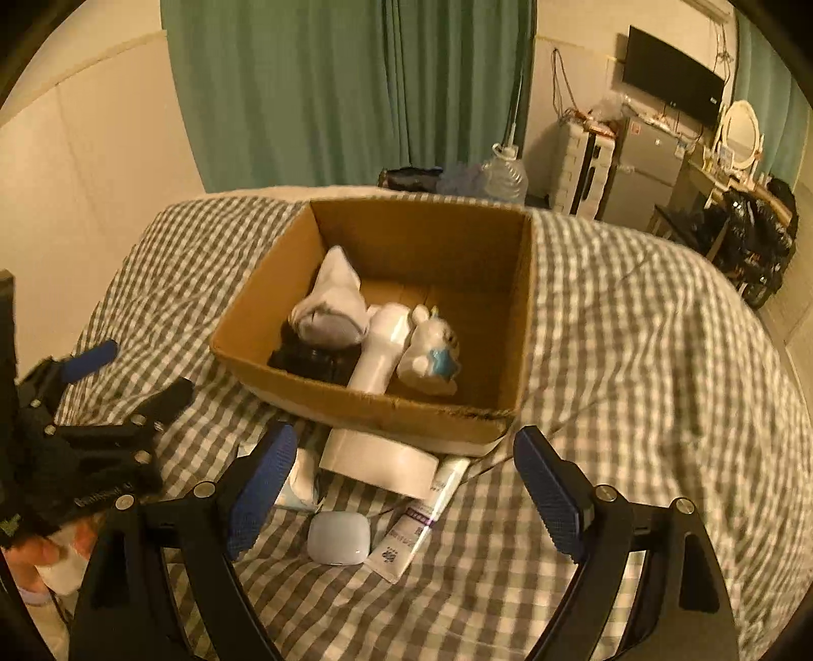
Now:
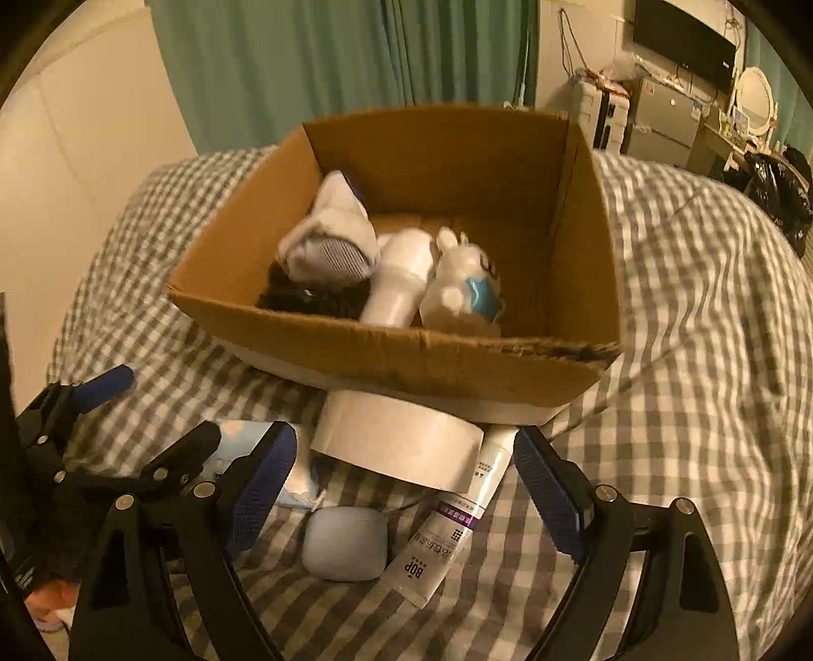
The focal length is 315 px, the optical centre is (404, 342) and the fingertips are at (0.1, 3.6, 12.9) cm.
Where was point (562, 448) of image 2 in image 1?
[497, 473]
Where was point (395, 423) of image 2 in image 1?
[377, 453]
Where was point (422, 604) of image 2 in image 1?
[394, 581]
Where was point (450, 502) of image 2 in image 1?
[415, 508]
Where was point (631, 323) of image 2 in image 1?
[564, 379]
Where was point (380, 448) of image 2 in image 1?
[367, 470]
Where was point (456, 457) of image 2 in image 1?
[419, 477]
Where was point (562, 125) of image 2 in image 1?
[520, 221]
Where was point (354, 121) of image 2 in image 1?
[353, 205]
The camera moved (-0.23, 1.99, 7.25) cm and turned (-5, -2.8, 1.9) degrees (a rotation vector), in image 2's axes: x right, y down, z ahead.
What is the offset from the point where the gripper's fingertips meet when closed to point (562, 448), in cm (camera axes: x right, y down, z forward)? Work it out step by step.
In image 1: (497, 473)
Lens distortion: too large to triangulate
Depth ≈ 15.7 cm
Right of the camera ≈ 9.0 cm
Down from the camera ≈ 6.1 cm
From the fingertips = (right, down, depth) − fingertips = (9.0, 6.1, 15.7) − (0.1, 3.6, 12.9) = (8.9, 2.5, 2.8) cm
If I closed now, would that point be between the fingertips? no
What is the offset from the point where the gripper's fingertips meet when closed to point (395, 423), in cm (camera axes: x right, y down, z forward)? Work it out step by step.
In image 1: (377, 453)
Lens distortion: small
Without the rotation = (377, 453) rotated by (5, 2.8, -1.9) degrees = (396, 423)
Parallax in x = 396 − 395 = 1 px, too small to triangulate
Depth ≈ 12.6 cm
Right of the camera = (x − centre x) × depth ÷ focal length = (395 − 404) × 12.6 ÷ 315 = -0.4 cm
Down from the camera = (y − centre y) × depth ÷ focal length = (423 − 342) × 12.6 ÷ 315 = 3.2 cm
From the fingertips = (right, down, depth) − fingertips = (-0.4, 3.2, 12.6) − (0.1, 3.6, 12.9) = (-0.5, -0.4, -0.3) cm
If I closed now, would that point be between the fingertips? yes
